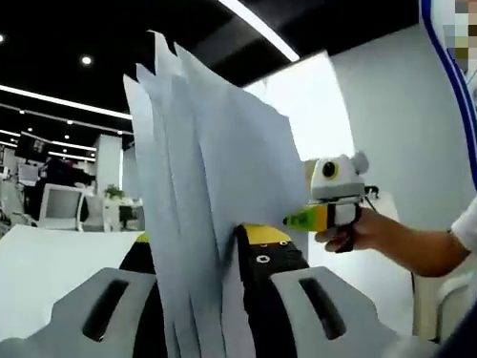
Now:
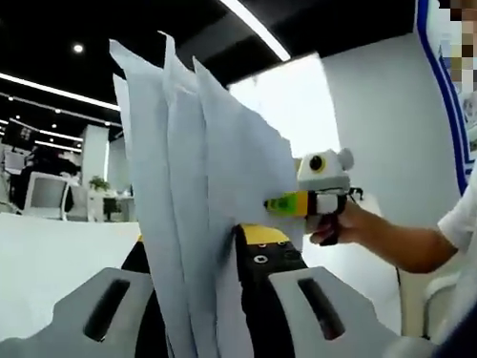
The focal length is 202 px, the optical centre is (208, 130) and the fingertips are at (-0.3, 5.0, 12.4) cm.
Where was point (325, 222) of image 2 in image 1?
[341, 230]
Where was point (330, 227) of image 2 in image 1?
[346, 235]
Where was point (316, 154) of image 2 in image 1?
[329, 160]
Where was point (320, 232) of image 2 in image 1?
[335, 240]
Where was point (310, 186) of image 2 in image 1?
[324, 193]
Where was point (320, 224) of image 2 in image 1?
[336, 233]
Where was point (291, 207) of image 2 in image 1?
[310, 221]
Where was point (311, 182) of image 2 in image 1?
[325, 189]
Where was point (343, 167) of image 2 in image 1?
[358, 171]
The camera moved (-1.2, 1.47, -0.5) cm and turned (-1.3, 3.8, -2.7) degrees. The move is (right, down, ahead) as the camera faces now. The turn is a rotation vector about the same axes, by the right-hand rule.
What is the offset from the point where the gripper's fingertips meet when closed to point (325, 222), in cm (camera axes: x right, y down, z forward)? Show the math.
In image 1: (341, 230)
Lens distortion: too large to triangulate
Depth ≈ 25.1 cm
Right of the camera ≈ 18.3 cm
Down from the camera ≈ 14.4 cm
Offset = (right, down, depth) - fingertips = (18.3, 14.4, 25.1) - (-0.3, 5.0, 12.4) = (18.6, 9.4, 12.7) cm
Between the fingers? no
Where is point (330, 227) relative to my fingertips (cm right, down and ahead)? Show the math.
In image 1: (346, 235)
Lens distortion: too large to triangulate
Depth ≈ 25.3 cm
Right of the camera ≈ 19.7 cm
Down from the camera ≈ 15.6 cm
Offset = (right, down, depth) - fingertips = (19.7, 15.6, 25.3) - (-0.3, 5.0, 12.4) = (20.0, 10.6, 12.9) cm
Between the fingers? no
